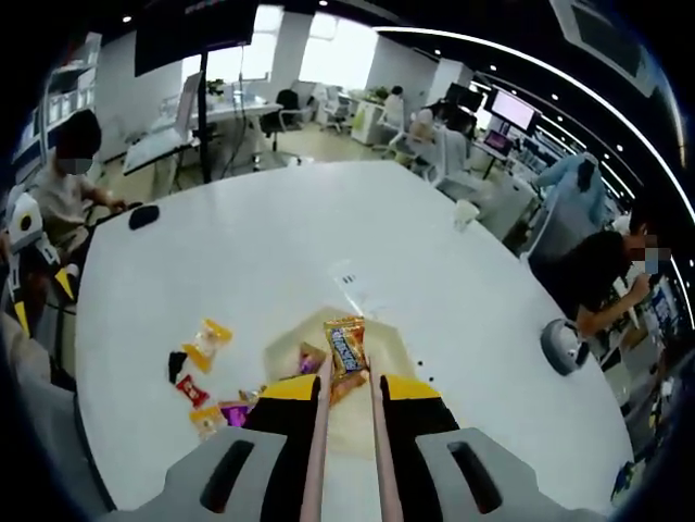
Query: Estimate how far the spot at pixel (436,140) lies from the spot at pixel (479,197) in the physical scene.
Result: around 594mm
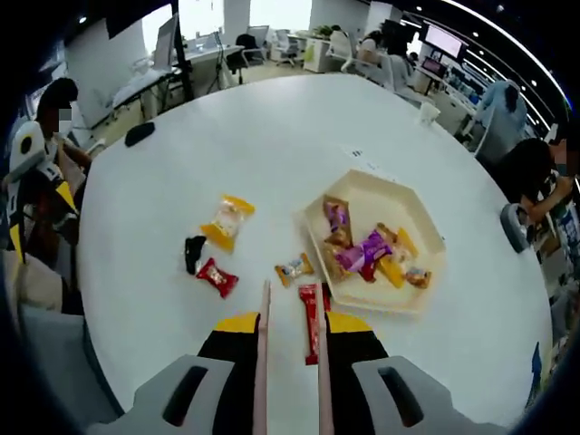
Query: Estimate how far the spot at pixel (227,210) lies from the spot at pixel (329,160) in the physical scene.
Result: around 200mm
